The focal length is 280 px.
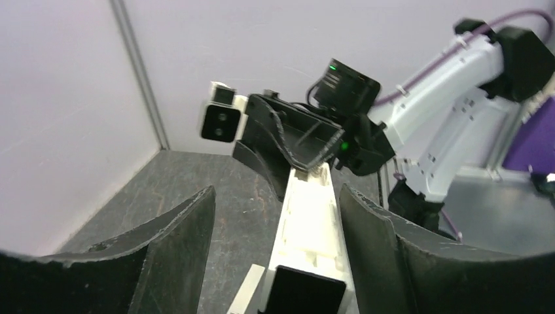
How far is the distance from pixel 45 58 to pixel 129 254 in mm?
745

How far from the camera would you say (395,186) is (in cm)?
54.7

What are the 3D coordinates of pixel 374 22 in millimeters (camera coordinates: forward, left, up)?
(654, -215, 315)

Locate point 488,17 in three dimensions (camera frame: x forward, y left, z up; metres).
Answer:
(0.603, -0.447, 0.301)

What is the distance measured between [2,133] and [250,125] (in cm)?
55.5

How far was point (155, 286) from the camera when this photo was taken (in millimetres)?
76

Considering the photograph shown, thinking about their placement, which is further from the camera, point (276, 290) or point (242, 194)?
point (242, 194)

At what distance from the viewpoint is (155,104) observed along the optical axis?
0.916 meters

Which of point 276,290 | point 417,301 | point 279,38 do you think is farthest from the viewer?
point 279,38

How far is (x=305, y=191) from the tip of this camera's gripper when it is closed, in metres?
0.020

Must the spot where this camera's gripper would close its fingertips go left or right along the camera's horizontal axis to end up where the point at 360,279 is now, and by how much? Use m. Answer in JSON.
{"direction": "right", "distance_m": 0.034}

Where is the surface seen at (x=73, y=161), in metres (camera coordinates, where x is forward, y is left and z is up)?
(0.679, 0.507, -0.010)

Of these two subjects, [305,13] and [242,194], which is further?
[242,194]

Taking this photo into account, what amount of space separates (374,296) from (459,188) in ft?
2.501

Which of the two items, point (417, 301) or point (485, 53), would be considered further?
point (485, 53)

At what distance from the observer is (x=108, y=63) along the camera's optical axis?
0.752 m

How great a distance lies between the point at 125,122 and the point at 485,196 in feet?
3.285

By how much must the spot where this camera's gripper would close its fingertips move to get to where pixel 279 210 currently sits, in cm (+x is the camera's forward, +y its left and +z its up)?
(54.6, 0.5, -11.3)

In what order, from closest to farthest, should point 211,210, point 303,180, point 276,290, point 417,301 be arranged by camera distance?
point 417,301 < point 276,290 < point 211,210 < point 303,180

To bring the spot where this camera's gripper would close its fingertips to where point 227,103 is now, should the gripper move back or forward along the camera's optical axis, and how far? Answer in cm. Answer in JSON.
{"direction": "forward", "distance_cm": 16.3}

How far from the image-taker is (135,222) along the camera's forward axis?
0.689 m

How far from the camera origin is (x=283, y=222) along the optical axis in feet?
0.412

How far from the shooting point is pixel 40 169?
0.606 m

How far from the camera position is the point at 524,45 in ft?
1.145

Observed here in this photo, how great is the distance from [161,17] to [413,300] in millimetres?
880

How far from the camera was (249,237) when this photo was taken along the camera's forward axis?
633 mm

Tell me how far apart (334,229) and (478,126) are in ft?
1.360
